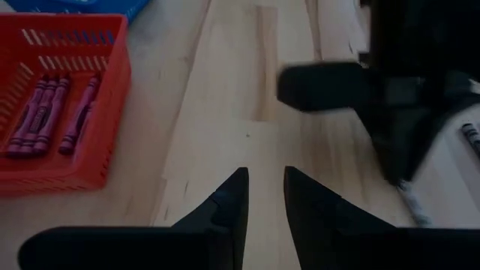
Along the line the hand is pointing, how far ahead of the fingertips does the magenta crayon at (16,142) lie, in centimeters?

7.9 cm ahead.

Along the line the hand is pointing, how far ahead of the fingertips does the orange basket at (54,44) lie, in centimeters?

13.6 cm ahead.

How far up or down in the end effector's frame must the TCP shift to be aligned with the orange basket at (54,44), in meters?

Move the gripper 0.057 m up.

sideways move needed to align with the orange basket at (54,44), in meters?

About 0.181 m left, I think.

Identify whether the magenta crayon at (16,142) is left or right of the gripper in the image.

The answer is left.

